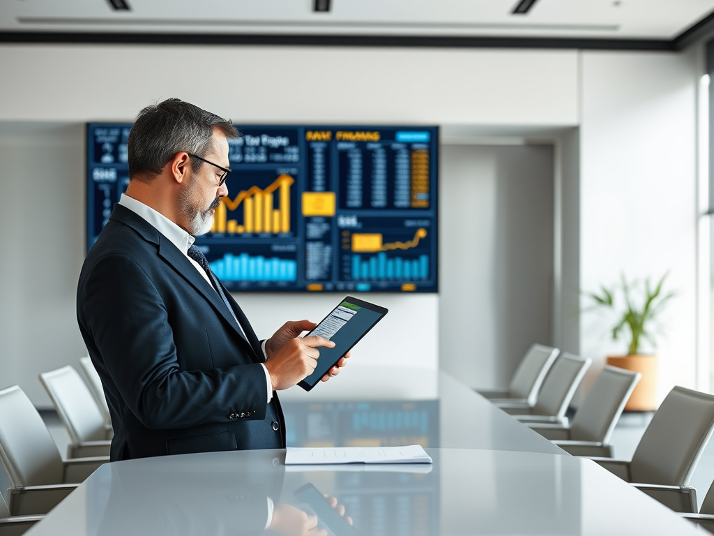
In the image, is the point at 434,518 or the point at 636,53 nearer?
the point at 434,518

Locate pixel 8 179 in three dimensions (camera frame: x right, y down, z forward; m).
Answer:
(-3.00, -0.76, 6.00)

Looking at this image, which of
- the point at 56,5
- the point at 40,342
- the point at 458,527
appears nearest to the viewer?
the point at 458,527

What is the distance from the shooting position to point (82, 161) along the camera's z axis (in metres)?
6.00

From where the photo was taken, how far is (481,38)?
5625 millimetres

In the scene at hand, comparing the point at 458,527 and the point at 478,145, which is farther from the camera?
the point at 478,145

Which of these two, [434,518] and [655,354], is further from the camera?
[655,354]

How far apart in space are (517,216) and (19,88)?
4.26m

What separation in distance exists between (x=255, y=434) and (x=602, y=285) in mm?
4612

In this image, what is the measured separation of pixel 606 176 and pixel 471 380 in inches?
82.8

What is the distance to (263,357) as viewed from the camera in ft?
5.45

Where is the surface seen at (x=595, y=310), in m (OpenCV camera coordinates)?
(1.93, 0.35, 5.66)

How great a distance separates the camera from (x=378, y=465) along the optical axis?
1496mm

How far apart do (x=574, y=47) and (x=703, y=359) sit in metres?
2.75

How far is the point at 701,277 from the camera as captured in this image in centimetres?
568

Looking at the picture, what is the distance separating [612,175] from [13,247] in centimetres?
508

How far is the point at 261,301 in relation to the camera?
5531mm

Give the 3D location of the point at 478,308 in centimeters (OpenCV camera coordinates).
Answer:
(110, 37, 627)

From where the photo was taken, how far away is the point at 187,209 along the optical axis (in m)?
1.60

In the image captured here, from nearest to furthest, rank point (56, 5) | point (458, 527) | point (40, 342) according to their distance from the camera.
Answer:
1. point (458, 527)
2. point (56, 5)
3. point (40, 342)

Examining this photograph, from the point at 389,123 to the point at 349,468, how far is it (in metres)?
4.39

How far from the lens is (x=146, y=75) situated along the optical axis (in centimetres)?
545

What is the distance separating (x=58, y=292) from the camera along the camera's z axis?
19.6ft
